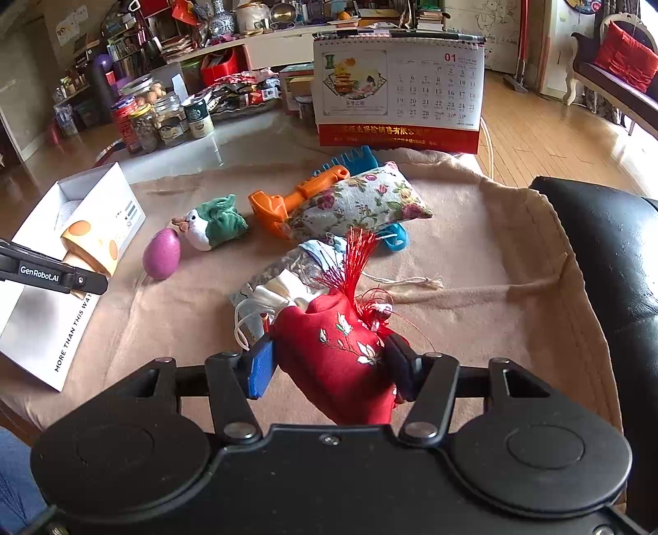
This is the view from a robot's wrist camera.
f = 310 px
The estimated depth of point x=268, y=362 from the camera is 4.6 inches.
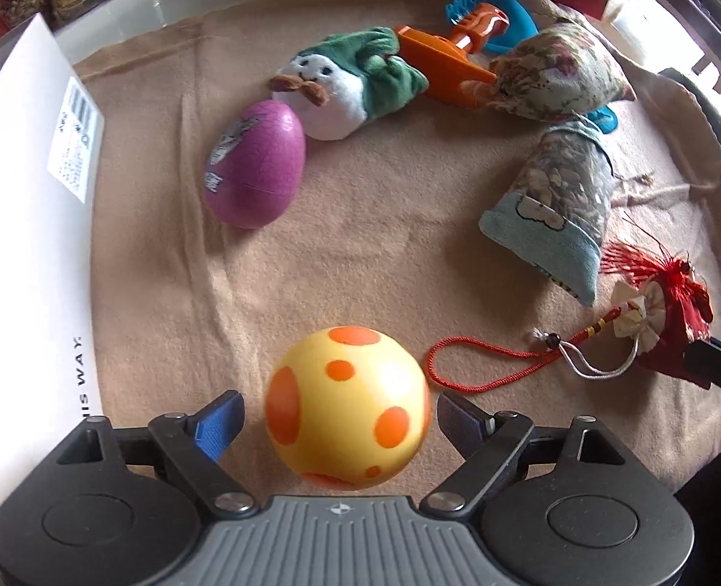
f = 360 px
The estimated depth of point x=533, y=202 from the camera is 6.6 inches.
